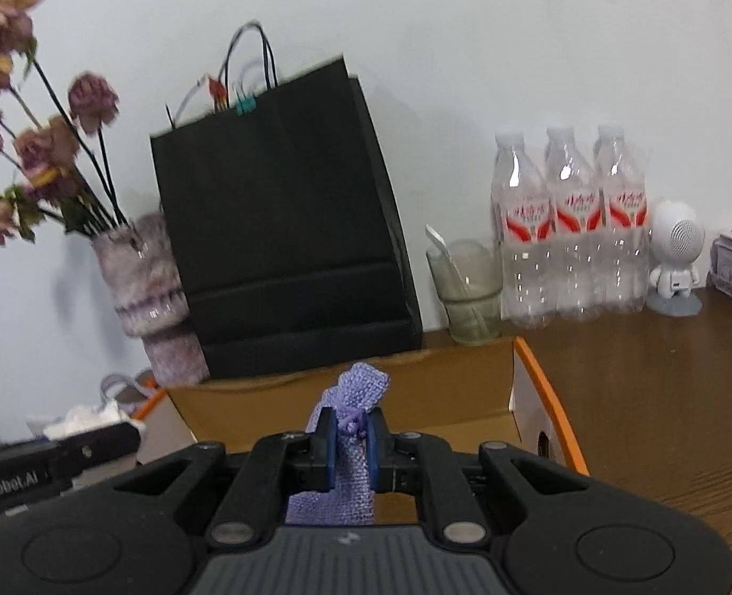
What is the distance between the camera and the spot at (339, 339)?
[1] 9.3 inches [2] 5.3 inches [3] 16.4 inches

[3] 16.4 inches

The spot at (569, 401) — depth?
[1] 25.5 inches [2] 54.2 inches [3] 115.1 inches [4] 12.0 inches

[4] 12.0 inches

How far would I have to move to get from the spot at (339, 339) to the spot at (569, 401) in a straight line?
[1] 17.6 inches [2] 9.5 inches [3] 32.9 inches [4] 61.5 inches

[2] 9.5 inches

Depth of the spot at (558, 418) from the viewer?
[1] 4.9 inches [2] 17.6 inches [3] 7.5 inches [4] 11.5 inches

[3] 7.5 inches

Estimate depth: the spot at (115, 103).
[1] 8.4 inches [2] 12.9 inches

[2] 12.9 inches

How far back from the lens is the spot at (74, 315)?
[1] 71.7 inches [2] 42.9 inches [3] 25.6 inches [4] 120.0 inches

[3] 25.6 inches

